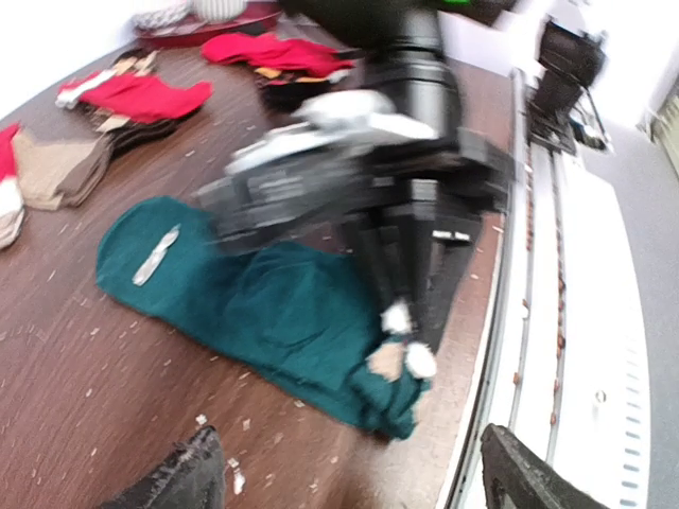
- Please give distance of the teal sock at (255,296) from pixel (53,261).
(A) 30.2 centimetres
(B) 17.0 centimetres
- B
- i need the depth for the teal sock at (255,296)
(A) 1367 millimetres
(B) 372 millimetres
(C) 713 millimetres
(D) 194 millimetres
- D
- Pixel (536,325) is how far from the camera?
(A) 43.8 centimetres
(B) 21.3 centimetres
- B
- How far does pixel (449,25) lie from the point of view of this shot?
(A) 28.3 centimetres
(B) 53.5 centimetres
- B
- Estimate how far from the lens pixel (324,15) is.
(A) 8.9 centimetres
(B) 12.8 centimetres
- B
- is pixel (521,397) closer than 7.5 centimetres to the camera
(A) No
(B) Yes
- A
